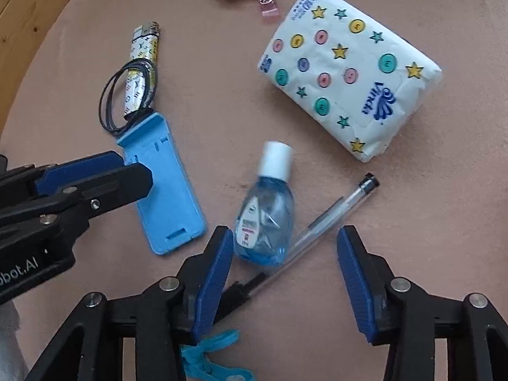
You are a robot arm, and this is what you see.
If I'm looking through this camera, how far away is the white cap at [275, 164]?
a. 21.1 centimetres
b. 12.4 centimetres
b
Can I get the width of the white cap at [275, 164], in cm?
1.4 centimetres
